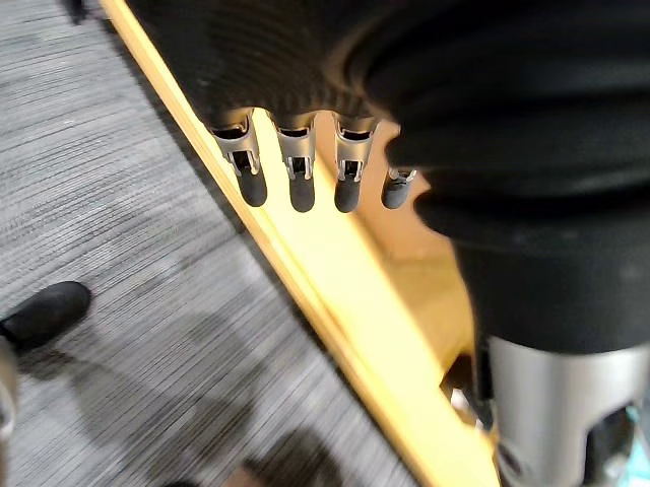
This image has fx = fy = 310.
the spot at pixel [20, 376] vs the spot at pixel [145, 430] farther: spot at pixel [145, 430]
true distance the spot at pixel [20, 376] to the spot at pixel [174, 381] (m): 0.203
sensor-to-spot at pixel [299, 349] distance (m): 0.660
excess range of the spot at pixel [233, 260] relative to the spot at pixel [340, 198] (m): 0.427
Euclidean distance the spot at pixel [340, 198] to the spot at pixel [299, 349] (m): 0.543
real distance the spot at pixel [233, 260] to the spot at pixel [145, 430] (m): 0.315
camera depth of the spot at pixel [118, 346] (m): 0.497
